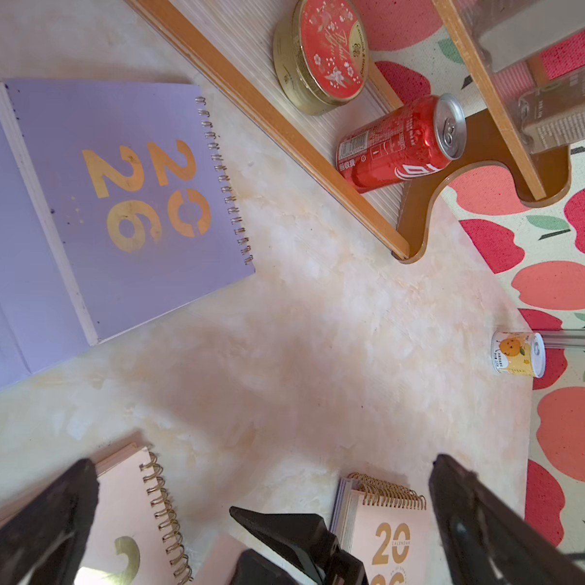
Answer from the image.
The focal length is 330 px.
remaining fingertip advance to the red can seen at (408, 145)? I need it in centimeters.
25.7 cm
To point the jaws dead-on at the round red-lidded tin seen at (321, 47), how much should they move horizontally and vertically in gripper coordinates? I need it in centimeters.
5.9 cm right, 13.8 cm up
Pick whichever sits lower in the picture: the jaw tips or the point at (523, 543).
The point at (523, 543)
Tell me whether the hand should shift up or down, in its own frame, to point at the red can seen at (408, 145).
Up
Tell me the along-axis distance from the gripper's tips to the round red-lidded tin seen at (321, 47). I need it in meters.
0.309 m
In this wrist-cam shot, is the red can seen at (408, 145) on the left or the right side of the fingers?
Right
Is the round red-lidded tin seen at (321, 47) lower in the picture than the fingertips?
No
